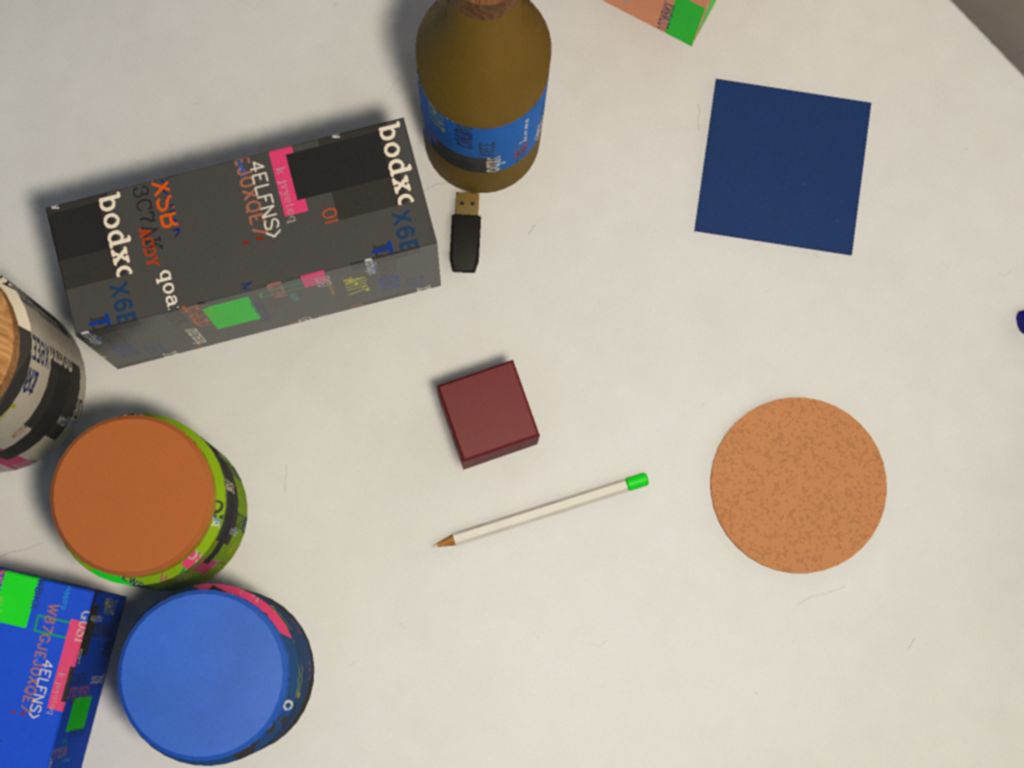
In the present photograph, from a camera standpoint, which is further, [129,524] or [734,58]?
[734,58]

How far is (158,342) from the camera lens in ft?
2.84

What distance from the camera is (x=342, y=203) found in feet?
2.69

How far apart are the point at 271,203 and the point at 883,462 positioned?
0.33 metres

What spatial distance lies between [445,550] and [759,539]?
157mm

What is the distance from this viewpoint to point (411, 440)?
35.52 inches

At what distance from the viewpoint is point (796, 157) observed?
0.93 meters

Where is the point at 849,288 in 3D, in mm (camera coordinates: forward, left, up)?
(919, -173, 49)

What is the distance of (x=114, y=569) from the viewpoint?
78.4 centimetres

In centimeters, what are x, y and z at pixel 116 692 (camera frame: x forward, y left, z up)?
(88.1, 19.4, -15.1)

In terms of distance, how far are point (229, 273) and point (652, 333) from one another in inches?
8.84

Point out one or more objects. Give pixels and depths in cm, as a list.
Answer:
- plug [465, 233]: 90.9 cm
- jar [148, 503]: 78.8 cm

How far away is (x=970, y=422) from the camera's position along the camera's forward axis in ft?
2.98

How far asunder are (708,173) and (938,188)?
120 mm

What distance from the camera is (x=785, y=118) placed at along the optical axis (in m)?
0.93

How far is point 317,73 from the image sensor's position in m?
0.93

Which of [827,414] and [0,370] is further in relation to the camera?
[827,414]
